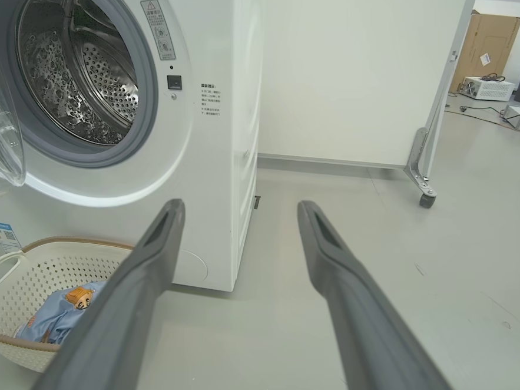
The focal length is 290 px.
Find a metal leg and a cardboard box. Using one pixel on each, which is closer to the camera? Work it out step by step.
Metal leg: at (411, 171), depth ≈ 104.4 cm
Cardboard box: at (493, 29), depth ≈ 220.7 cm
Compare the depths: 104.4 < 220.7
Closer: metal leg
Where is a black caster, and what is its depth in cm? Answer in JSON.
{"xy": [427, 200], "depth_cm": 94.2}
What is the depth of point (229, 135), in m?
0.44
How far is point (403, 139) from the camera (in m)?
1.01
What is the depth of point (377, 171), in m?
1.19
